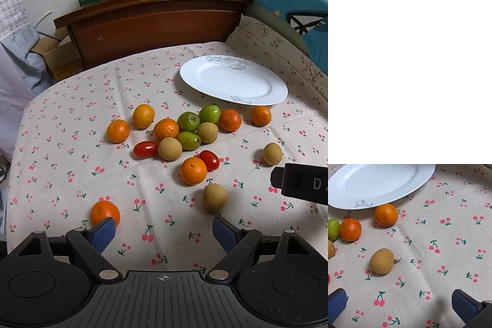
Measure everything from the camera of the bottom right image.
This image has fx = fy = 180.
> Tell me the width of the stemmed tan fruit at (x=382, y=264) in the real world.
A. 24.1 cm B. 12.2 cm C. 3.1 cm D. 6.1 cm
C
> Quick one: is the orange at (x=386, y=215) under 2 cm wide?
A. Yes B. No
B
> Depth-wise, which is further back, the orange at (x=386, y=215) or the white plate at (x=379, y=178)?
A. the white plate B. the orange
A
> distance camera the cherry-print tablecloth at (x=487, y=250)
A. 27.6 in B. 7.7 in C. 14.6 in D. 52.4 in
B
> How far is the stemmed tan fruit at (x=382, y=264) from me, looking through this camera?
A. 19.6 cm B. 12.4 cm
A
